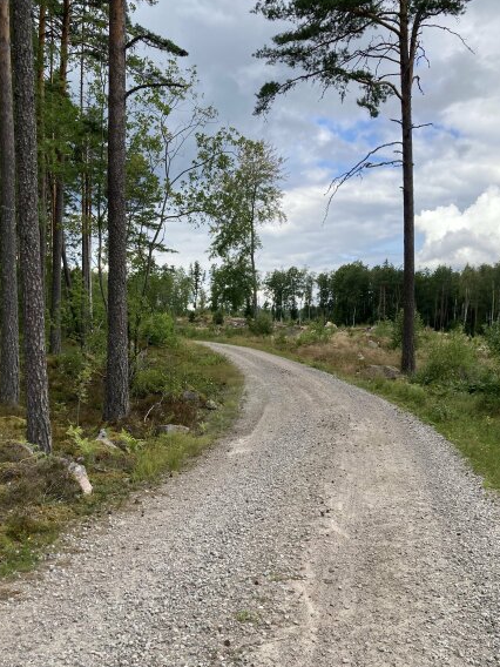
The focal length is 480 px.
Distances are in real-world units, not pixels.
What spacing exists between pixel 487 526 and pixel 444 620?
235 cm

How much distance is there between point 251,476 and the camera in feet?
25.3

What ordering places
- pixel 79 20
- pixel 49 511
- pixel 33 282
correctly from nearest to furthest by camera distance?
pixel 49 511, pixel 33 282, pixel 79 20

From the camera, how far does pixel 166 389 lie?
504 inches

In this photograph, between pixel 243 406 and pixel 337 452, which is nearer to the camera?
pixel 337 452

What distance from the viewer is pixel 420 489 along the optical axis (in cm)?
703

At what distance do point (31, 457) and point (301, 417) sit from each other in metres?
6.32

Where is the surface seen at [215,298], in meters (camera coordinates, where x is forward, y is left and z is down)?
(56.15, 4.03, -3.92)

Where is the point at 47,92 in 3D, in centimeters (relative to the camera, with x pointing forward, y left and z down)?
(1511, 621, -736)

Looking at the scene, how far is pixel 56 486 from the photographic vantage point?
6501 millimetres

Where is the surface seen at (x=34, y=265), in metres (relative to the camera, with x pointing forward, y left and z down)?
(7.93, 3.55, -1.10)

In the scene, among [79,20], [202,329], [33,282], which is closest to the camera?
[33,282]

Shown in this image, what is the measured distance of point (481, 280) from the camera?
74.8 m

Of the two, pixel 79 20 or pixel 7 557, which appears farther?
pixel 79 20

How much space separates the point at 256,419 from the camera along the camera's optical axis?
11.8 meters

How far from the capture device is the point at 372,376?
17228 mm

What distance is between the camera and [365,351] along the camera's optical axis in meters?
22.6

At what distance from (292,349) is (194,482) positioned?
20288 millimetres

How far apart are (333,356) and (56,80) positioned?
15395mm

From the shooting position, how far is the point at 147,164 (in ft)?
40.7

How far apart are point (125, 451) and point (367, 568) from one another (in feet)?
17.1

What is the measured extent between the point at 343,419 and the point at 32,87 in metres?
8.78
